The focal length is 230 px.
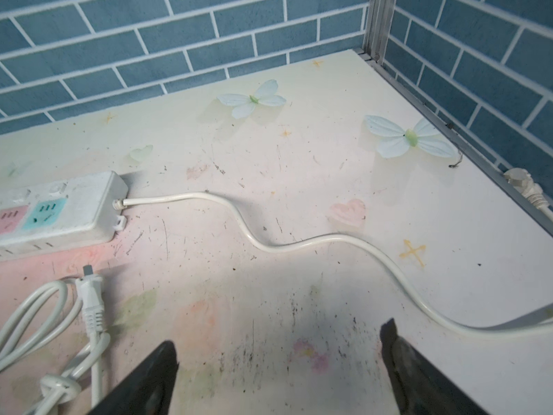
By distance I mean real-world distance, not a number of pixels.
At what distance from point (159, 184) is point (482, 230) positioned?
1.168 feet

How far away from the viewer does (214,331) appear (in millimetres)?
189

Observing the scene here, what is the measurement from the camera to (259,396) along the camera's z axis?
16.1cm

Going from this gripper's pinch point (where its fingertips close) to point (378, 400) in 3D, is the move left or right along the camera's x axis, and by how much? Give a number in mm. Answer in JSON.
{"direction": "right", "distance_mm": 68}

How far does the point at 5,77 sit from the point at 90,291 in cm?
44.1

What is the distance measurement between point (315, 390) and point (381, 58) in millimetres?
555

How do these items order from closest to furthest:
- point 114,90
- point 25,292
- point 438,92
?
point 25,292 < point 438,92 < point 114,90

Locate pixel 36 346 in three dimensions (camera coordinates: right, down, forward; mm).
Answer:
(-208, 112, 197)

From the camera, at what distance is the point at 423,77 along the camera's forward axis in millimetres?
409

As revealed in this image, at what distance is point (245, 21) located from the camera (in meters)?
0.417

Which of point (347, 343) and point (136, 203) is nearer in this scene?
point (347, 343)

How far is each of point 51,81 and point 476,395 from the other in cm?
66.5

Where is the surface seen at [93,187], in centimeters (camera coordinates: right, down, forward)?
(-20.6, -2.1, 26.2)

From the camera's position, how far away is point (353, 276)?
0.203m

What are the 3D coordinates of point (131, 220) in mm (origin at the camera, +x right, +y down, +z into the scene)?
(-167, 15, 268)

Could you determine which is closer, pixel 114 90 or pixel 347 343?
pixel 347 343

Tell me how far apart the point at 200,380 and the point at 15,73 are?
1.784 ft

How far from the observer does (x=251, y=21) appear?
0.419 m

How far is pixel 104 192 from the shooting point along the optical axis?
0.256 metres

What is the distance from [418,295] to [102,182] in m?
0.334

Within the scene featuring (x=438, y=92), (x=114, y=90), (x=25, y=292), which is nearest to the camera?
(x=25, y=292)

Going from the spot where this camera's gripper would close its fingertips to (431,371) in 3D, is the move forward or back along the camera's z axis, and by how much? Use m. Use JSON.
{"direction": "back", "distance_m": 0.023}

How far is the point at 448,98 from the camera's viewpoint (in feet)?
1.211

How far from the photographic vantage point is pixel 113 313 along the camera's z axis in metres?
0.207

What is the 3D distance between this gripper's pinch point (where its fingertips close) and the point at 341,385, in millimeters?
101

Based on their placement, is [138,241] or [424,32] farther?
[424,32]

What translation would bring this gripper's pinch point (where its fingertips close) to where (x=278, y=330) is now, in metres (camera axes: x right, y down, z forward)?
(0.001, 0.038, 0.091)
